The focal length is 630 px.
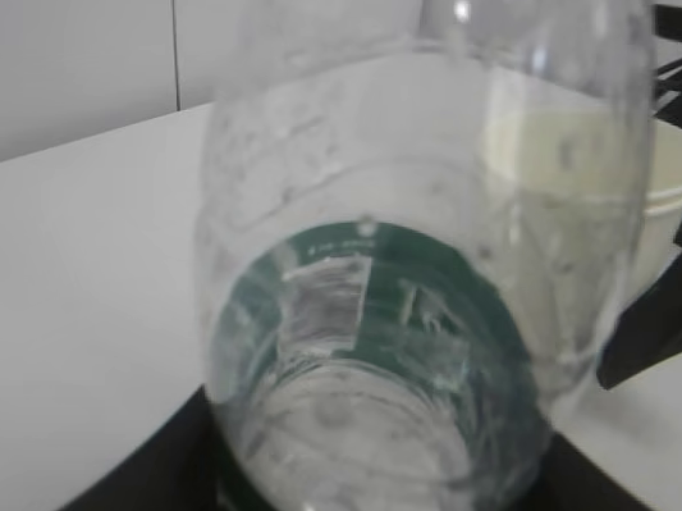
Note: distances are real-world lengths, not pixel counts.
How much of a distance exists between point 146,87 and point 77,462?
34.1 cm

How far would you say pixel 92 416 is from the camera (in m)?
0.26

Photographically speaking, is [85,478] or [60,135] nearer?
[85,478]

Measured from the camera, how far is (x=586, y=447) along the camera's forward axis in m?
0.27

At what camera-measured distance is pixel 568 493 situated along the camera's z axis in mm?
83

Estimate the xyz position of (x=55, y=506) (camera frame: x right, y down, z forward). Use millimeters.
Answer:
(-99, 87, 224)

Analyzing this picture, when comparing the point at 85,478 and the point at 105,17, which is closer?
the point at 85,478

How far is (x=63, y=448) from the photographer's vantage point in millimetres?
243

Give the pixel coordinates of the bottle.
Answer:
(376, 348)

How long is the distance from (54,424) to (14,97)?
0.27 meters

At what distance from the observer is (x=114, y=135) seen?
1.581 feet

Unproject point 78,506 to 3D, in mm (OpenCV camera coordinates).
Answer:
(-32, 31, 78)

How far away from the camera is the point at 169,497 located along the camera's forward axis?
8.2 cm

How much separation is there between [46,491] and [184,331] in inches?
3.76

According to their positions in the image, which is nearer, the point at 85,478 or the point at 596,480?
the point at 596,480

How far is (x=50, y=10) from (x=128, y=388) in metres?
0.28

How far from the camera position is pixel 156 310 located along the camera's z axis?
12.44 inches

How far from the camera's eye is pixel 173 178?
43.4 centimetres
